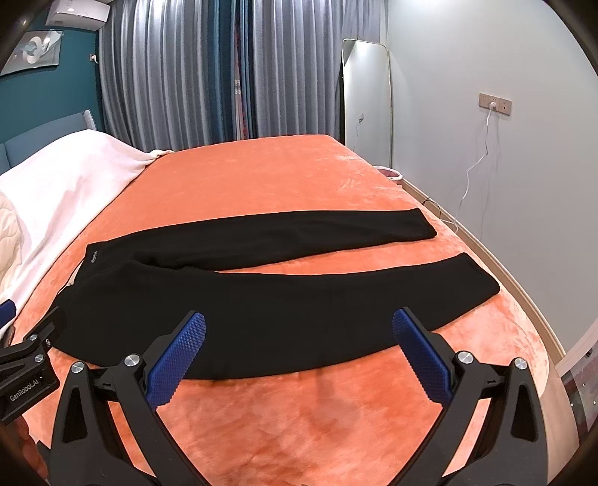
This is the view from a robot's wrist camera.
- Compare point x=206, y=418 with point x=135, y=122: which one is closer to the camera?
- Point x=206, y=418
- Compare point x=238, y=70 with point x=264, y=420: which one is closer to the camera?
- Point x=264, y=420
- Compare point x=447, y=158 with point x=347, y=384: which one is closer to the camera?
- Point x=347, y=384
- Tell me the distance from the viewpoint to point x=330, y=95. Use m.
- 1.69m
